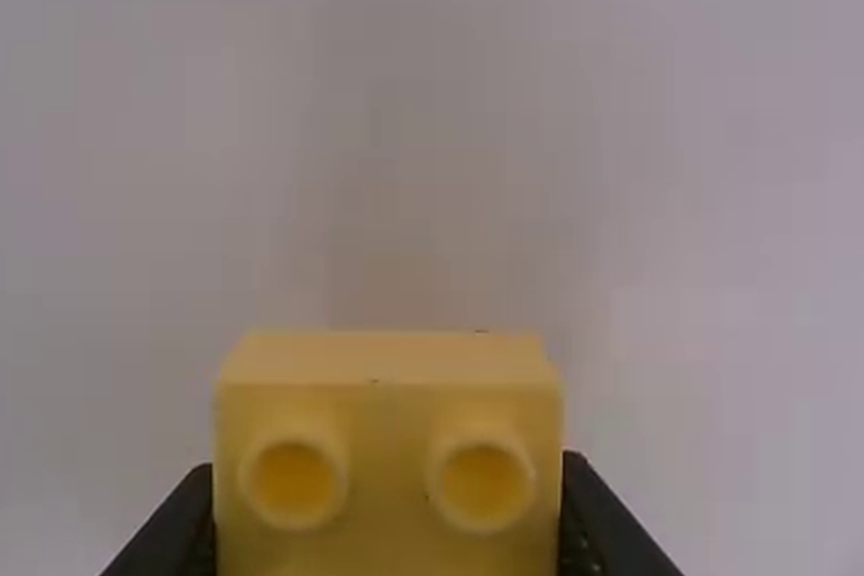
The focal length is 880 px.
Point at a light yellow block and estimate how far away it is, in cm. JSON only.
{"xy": [391, 461], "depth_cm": 7.8}
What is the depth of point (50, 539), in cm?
12.4
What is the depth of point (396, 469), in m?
0.08
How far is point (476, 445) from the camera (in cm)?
7.7
